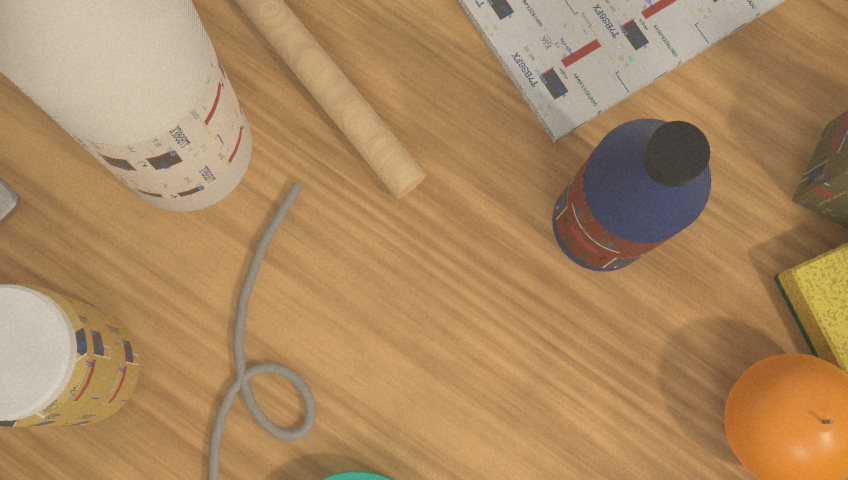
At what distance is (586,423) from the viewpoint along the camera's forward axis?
24.23 inches

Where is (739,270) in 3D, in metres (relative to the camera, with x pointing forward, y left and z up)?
(0.637, -0.206, -0.020)

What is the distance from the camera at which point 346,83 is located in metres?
0.63

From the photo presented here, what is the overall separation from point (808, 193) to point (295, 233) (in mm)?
329

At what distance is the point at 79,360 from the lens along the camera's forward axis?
0.49 meters

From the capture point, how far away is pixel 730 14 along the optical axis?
659 millimetres

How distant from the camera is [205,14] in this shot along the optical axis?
65.5 centimetres

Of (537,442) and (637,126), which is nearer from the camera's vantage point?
(637,126)

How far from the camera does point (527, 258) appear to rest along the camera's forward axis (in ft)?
2.08

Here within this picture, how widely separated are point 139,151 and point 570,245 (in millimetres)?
267

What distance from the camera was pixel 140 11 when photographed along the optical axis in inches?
15.51

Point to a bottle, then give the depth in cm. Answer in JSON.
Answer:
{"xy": [633, 193], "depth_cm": 49.8}

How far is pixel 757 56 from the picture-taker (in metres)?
0.67

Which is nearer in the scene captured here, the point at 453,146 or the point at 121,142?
the point at 121,142

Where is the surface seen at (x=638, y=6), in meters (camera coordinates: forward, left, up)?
(0.658, -0.144, 0.157)

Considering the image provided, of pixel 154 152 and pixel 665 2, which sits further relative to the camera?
pixel 665 2

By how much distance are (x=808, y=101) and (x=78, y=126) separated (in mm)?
470

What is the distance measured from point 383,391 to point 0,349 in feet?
0.76
